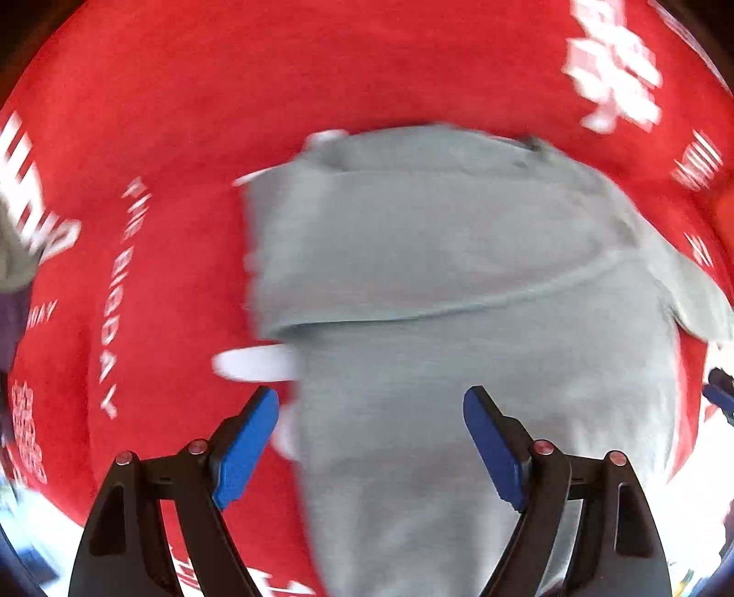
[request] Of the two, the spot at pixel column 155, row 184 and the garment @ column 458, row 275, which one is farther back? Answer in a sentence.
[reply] The spot at pixel column 155, row 184, it's more distant.
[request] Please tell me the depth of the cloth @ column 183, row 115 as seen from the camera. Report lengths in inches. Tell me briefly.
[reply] 6.7in.
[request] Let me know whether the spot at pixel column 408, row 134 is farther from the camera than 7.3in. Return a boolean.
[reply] true
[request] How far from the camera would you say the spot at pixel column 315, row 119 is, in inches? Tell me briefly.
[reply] Depth: 8.5in.
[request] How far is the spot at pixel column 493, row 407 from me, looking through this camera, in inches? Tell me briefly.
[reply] About 3.6in.
